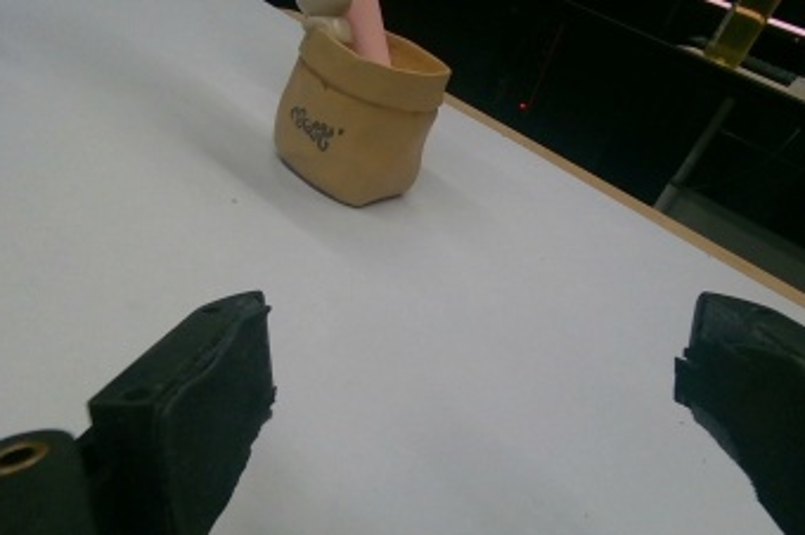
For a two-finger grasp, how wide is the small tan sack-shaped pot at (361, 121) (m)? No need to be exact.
about 0.08 meters
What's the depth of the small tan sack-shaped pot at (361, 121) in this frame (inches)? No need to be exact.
about 10 inches
